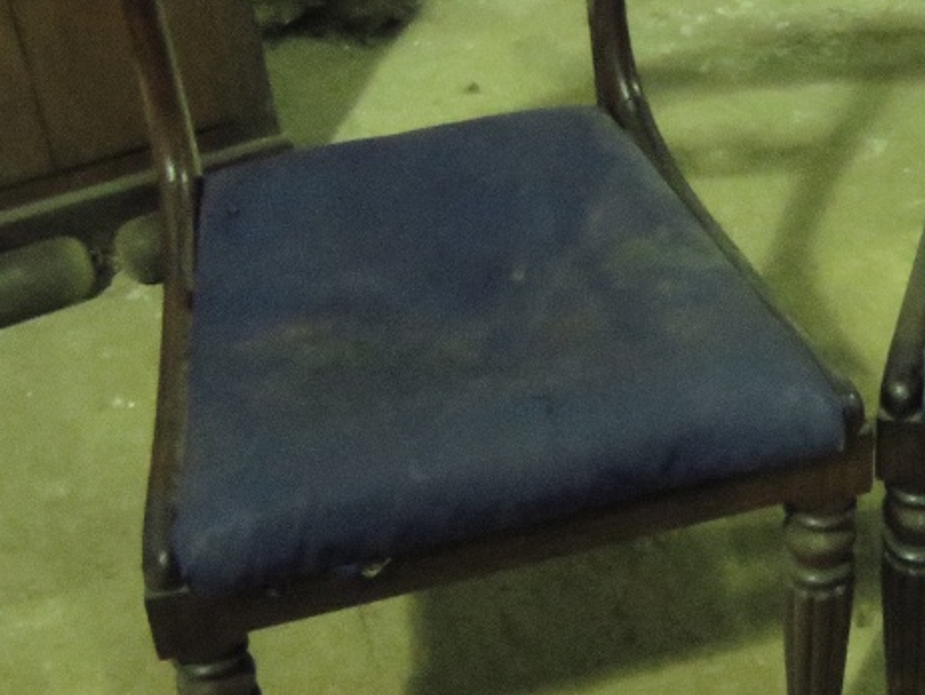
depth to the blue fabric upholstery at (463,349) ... 194.5 centimeters.
